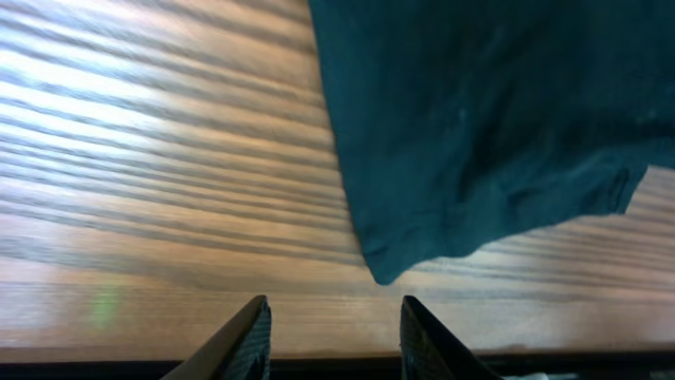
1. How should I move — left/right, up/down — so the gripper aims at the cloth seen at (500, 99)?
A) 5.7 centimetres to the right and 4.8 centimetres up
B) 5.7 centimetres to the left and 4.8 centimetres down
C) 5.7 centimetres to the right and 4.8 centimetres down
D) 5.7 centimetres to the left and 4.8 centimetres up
A)
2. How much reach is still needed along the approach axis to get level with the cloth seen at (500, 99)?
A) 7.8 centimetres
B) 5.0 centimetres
B)
